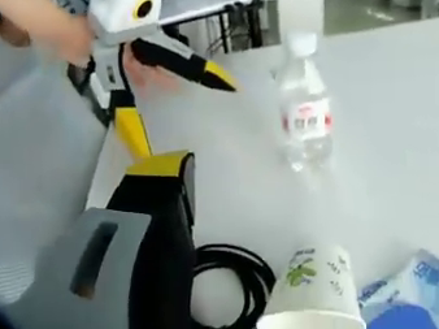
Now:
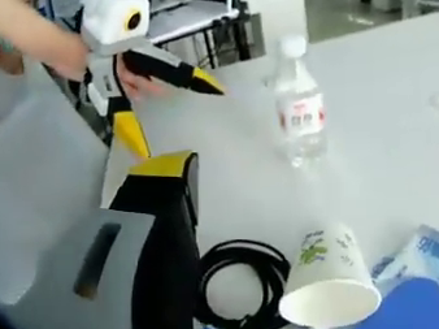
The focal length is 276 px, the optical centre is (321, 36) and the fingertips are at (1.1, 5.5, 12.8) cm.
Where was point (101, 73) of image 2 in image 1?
[105, 63]
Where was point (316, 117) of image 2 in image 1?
[321, 121]
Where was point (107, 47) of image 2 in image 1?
[113, 36]
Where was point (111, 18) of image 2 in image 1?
[119, 6]
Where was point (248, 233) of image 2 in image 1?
[237, 238]
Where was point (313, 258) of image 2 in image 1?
[300, 279]
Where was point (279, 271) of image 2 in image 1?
[263, 279]
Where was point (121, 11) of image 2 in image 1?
out of view
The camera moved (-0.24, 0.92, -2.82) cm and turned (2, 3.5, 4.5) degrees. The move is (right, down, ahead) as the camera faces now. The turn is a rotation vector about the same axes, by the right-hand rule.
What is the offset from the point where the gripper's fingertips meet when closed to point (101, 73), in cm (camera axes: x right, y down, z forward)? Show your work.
In image 1: (105, 63)
Lens distortion: too large to triangulate
Depth ~ 21.5 cm
Right of the camera ~ -22.5 cm
Down from the camera ~ 3.8 cm
Offset = (right, down, depth) - fingertips = (-22.5, 3.8, 21.5) - (1.1, 5.5, 12.8) = (-23.6, -1.7, 8.7) cm
Between the fingers? no
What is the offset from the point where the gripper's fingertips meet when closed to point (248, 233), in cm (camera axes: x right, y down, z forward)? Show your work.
In image 1: (237, 238)
Lens distortion: too large to triangulate
Depth ~ 23.6 cm
Right of the camera ~ -7.9 cm
Down from the camera ~ 21.4 cm
Offset = (right, down, depth) - fingertips = (-7.9, 21.4, 23.6) - (1.1, 5.5, 12.8) = (-9.0, 15.9, 10.8) cm
Between the fingers? no
